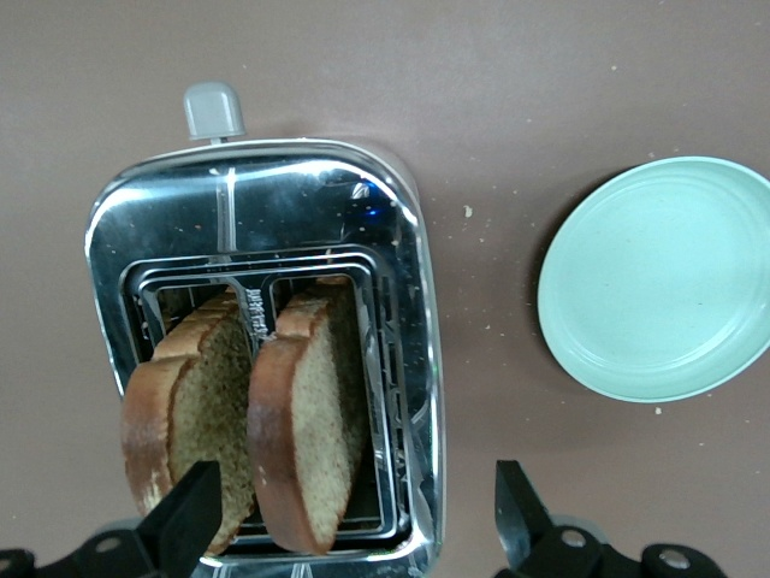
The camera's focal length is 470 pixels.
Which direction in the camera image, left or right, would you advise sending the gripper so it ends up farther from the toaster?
right

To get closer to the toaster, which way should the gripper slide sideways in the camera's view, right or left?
left

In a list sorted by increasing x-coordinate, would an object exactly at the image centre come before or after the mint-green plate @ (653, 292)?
before

